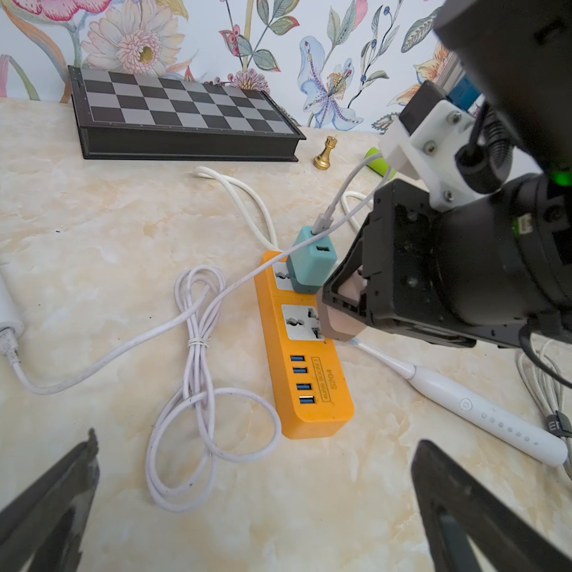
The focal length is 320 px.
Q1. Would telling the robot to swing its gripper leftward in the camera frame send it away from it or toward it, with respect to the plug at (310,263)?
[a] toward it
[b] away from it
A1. [b] away from it

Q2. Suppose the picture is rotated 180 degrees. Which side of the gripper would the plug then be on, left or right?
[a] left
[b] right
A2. [a] left

